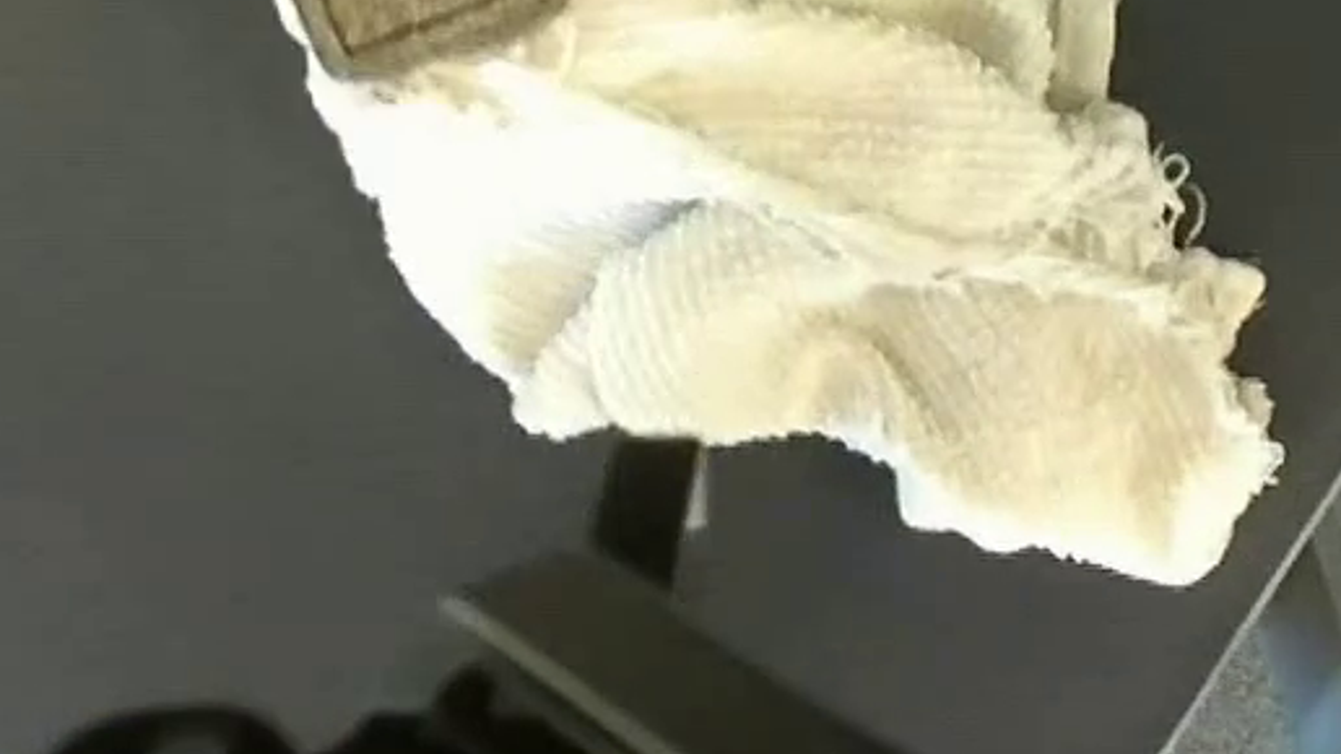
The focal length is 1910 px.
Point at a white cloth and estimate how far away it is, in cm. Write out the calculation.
Location: (778, 211)
Endpoints: (442, 323), (1136, 114)
Size in pixels = sqrt((1136 - 442)^2 + (323 - 114)^2) = 725 px
Real size ≈ 17.8 cm
Depth = focal length * real size / size in pixels = 1910 * 17.8 / 725 = 46.9 cm
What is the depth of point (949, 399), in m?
0.47
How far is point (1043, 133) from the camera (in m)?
0.45
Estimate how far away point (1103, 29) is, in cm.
45.5
